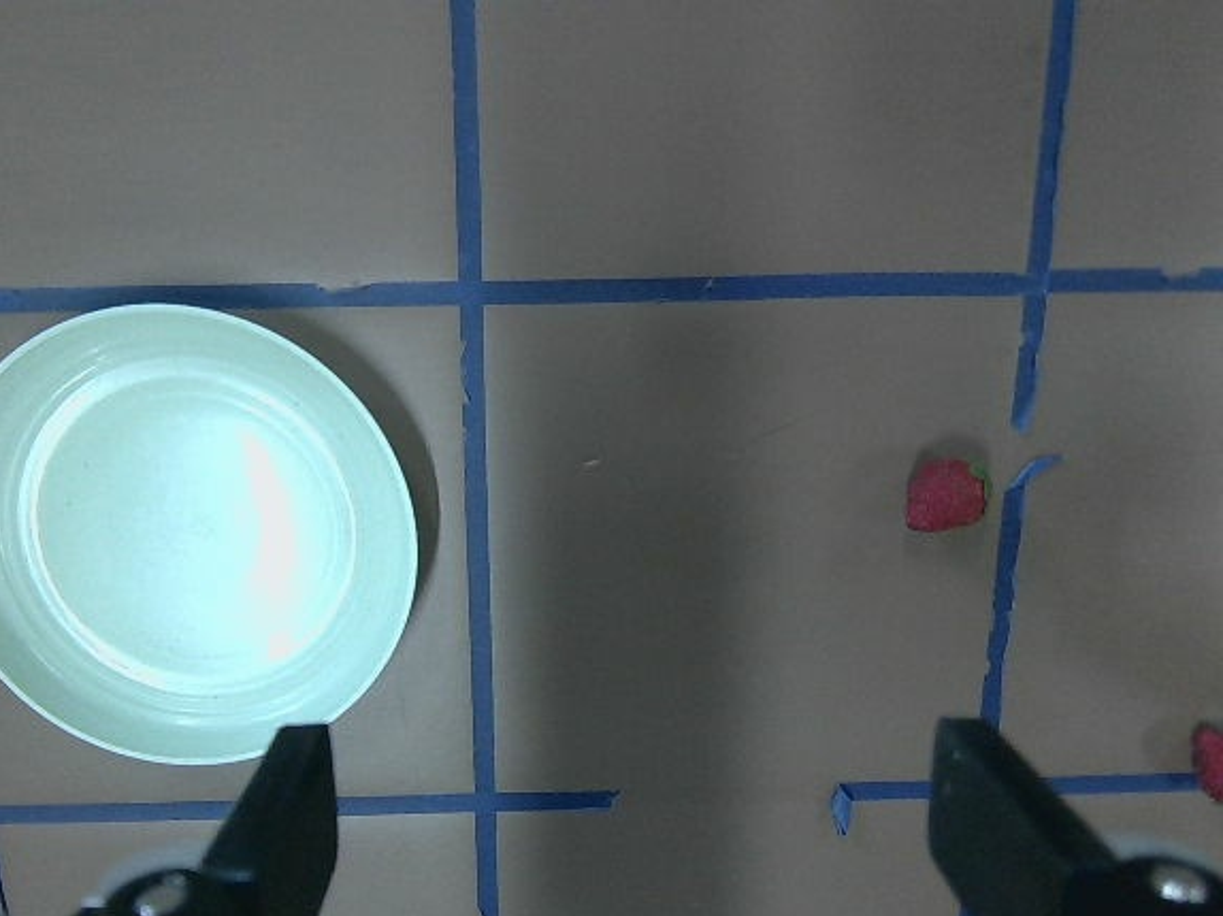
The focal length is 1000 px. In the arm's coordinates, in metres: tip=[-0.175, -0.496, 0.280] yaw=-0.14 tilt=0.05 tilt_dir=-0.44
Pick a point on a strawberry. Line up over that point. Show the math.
Strawberry: at (947, 495)
Spot straight below the gripper: (571, 454)
Gap right in the picture ≈ 0.157 m
Gap up in the picture ≈ -0.016 m
Picture right, in the arm's axes = (cos(yaw), sin(yaw)) = (cos(-0.14), sin(-0.14)) = (0.990, -0.140)
Picture up, in the arm's axes = (-sin(yaw), cos(yaw)) = (0.140, 0.990)
Move = gap right · picture right + gap up · picture up = 0.157 · (0.990, -0.140) + (-0.016) · (0.140, 0.990) = (0.153, -0.038) m
Goal = tip + move = (-0.175, -0.496) + (0.153, -0.038) = (-0.022, -0.534) m
Distance to move = √(0.153² + (-0.038)²) = 0.158 m
Lined up before the move (within 0.02 m)? 0.158 ≥ 0.02, so no
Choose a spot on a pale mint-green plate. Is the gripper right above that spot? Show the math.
Pale mint-green plate: at (180, 544)
Spot straight below the gripper: (571, 454)
Gap right in the picture ≈ -0.173 m
Gap up in the picture ≈ -0.035 m
Picture right, in the arm's axes = (cos(yaw), sin(yaw)) = (cos(-0.14), sin(-0.14)) = (0.990, -0.140)
Picture up, in the arm's axes = (-sin(yaw), cos(yaw)) = (0.140, 0.990)
Move = gap right · picture right + gap up · picture up = -0.173 · (0.990, -0.140) + (-0.035) · (0.140, 0.990) = (-0.176, -0.010) m
Goal = tip + move = (-0.175, -0.496) + (-0.176, -0.010) = (-0.351, -0.506) m
Distance to move = √((-0.176)² + (-0.010)²) = 0.176 m
Lined up (within 0.02 m)? 0.176 ≥ 0.02, so no
